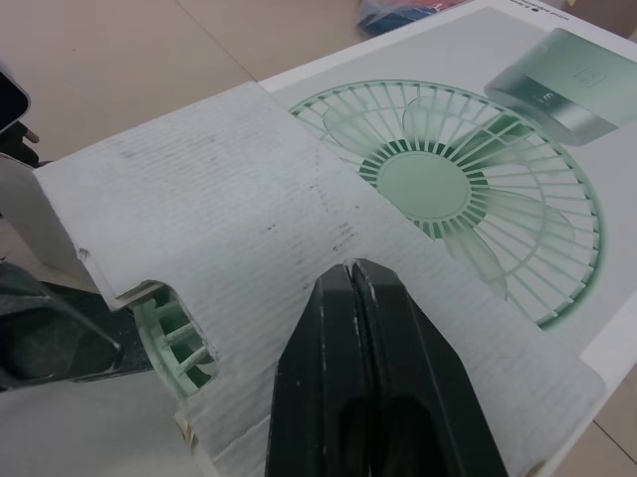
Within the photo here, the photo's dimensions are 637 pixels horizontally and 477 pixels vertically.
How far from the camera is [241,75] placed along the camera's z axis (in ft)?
1.05

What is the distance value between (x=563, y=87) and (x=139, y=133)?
6.61 inches

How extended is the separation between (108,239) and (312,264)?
0.06 meters

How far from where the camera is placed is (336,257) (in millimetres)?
108

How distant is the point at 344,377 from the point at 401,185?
79 mm

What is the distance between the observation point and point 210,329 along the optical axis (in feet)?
0.31

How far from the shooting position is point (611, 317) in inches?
4.12

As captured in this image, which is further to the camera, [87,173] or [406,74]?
[406,74]

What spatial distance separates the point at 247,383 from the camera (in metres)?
0.09

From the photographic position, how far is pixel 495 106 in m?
0.15

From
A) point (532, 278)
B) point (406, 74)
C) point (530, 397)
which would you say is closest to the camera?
point (530, 397)

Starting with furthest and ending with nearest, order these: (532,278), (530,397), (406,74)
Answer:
(406,74), (532,278), (530,397)

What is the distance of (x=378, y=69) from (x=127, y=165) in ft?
0.35

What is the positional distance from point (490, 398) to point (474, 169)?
7.6 cm

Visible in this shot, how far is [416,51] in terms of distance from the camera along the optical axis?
6.85 inches

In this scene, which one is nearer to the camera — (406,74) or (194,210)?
(194,210)

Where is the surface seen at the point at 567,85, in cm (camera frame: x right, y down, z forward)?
(10.4, -6.8, 16.5)

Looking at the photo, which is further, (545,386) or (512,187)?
(512,187)

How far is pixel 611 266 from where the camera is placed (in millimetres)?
113

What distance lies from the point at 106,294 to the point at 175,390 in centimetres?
3.0

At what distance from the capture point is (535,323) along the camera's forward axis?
0.10 meters

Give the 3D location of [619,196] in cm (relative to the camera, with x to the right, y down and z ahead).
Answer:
(9.9, -1.6, 12.9)

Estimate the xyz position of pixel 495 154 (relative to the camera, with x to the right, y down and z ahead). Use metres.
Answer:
(0.061, -0.032, 0.137)
